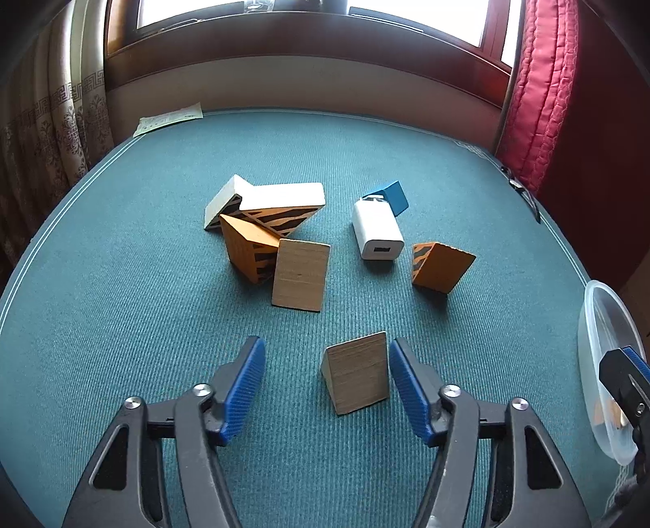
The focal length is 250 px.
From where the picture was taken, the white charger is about 16.5 centimetres away.
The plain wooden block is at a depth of 14.3 centimetres.
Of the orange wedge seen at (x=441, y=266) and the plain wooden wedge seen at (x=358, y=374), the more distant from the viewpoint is the orange wedge.
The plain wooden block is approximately 3.0 centimetres in width.
